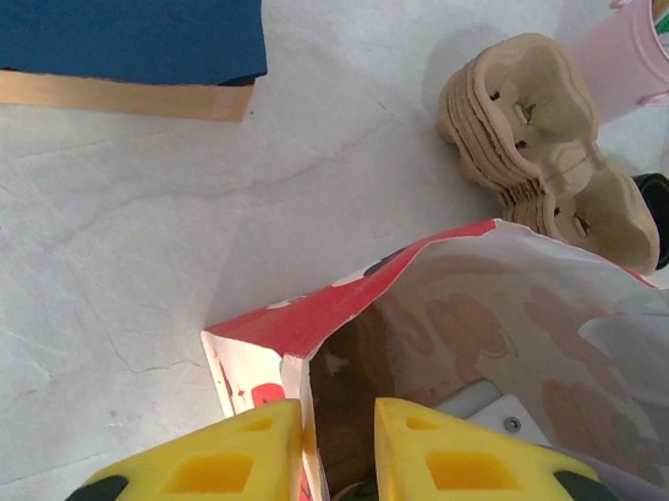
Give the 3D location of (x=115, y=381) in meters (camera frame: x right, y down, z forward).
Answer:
(-0.143, 0.086, 0.314)

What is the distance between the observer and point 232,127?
366mm

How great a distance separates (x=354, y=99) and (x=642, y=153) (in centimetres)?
33.7

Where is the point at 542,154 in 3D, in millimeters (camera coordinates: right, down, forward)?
(159, -73, 365)

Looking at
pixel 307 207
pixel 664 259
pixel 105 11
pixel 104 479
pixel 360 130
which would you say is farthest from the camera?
pixel 664 259

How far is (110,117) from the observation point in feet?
1.105

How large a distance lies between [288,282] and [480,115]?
0.611 ft

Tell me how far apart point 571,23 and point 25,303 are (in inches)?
22.41

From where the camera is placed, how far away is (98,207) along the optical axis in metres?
0.326

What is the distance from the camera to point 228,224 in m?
0.354

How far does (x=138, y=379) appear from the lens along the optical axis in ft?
1.046

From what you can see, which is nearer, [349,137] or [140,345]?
[140,345]

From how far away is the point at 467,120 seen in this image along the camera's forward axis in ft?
1.159

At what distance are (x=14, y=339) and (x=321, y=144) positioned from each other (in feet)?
0.829

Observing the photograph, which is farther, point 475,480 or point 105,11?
point 105,11

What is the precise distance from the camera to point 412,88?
0.427 meters

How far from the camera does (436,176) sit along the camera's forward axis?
0.421m

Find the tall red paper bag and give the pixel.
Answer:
(317, 320)
